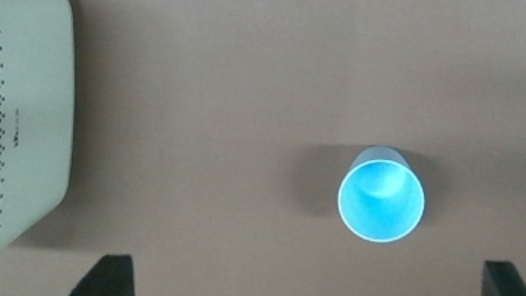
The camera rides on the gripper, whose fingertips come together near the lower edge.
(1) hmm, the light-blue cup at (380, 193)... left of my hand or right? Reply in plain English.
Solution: For the light-blue cup at (380, 193), it's right.
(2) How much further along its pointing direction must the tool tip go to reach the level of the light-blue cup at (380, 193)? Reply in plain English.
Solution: 0.426 m in the pointing direction.
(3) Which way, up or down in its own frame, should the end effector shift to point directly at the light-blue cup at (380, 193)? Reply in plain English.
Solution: Shift down.
